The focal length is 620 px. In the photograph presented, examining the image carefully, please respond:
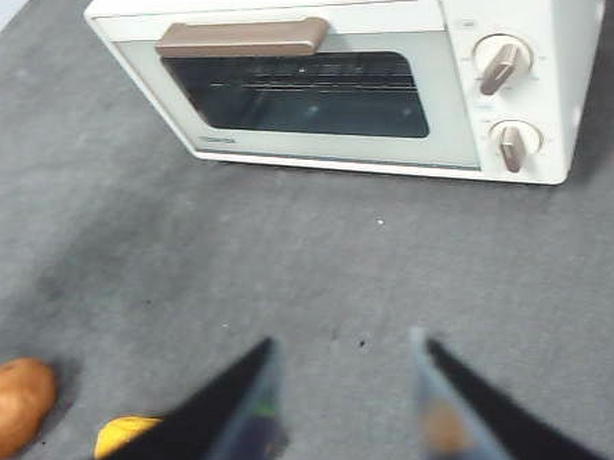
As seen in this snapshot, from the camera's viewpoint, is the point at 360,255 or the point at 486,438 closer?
the point at 486,438

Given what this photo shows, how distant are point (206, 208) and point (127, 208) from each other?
0.10 metres

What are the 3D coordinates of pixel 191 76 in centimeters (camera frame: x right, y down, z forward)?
(-9.9, -13.2, 54.2)

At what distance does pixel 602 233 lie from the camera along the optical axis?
456mm

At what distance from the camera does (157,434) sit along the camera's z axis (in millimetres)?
89

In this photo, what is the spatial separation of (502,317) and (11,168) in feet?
2.04

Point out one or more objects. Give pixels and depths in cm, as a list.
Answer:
- oven (355, 55): 43.7 cm

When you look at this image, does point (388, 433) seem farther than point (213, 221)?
No

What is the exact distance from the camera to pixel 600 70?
54.6 centimetres

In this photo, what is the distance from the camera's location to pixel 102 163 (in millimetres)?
731

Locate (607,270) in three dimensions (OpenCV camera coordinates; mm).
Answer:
(218, 30, 438)

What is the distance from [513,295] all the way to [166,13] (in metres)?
0.33

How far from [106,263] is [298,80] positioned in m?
0.28

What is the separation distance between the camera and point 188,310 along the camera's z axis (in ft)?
1.84

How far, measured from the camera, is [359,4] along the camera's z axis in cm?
39.2

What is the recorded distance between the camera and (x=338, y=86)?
477mm

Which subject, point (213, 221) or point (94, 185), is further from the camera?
point (94, 185)

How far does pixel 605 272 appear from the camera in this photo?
0.44 metres
